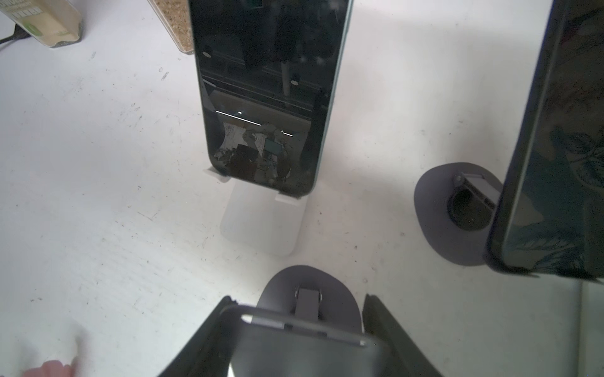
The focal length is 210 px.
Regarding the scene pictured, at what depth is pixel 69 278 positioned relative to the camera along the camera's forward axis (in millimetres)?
182

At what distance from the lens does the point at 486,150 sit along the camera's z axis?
19.8 centimetres

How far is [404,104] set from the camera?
215 millimetres

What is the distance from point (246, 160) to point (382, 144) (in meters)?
0.136

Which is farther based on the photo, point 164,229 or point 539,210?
point 164,229

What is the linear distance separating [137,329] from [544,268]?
276mm

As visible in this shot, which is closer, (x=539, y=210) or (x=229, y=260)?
(x=539, y=210)

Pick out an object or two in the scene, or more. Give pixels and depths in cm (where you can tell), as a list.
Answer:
- grey phone [304,352]
- standing phone [271,97]: 10.4 cm

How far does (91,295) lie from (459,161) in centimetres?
34.0

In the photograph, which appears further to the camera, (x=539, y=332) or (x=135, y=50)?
(x=135, y=50)

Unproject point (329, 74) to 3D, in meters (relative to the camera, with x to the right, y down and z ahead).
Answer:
(0.013, -0.045, 0.092)

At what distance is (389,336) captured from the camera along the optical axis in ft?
0.224

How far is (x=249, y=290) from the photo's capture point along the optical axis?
0.568 ft

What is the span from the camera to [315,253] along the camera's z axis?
0.587 ft

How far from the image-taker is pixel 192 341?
0.067 meters

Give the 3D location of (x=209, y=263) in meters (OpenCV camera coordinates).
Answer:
(-0.078, 0.062, 0.181)

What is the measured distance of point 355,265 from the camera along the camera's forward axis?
0.175m

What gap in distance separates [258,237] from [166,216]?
0.289 ft
